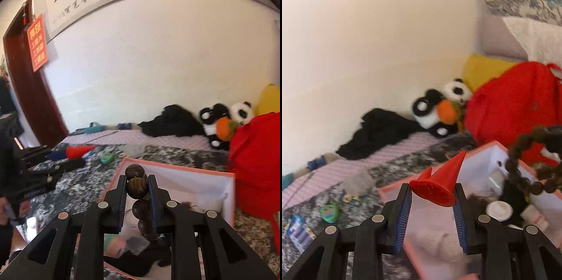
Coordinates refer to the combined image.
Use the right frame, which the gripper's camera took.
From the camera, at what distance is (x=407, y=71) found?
2.064ft

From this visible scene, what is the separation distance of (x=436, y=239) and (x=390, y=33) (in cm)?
75.1

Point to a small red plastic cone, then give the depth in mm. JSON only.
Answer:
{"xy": [439, 183], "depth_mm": 97}

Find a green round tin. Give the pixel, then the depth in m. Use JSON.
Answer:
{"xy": [330, 213], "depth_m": 0.311}

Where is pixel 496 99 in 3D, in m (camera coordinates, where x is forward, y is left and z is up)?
(0.467, -0.278, 0.157)

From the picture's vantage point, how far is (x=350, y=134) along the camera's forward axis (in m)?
0.641

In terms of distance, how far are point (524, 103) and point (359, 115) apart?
720mm

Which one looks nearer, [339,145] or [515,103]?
[515,103]

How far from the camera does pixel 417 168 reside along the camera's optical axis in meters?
0.486

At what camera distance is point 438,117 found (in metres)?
0.630

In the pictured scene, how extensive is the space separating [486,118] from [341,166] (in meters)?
0.608

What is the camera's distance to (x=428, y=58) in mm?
638

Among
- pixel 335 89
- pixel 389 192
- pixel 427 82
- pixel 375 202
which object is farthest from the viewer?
pixel 427 82

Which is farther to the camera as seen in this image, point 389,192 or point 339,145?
point 339,145

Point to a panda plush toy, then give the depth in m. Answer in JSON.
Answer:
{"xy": [444, 108], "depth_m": 0.591}

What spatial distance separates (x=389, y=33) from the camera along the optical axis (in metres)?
0.485

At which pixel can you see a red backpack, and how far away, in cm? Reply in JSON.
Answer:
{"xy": [519, 105], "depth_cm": 43.0}

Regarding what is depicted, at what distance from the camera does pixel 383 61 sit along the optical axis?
549 mm

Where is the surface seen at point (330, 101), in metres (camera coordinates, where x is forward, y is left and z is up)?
(0.516, 0.409, 0.173)

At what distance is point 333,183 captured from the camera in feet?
1.448

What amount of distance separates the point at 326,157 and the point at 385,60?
541mm
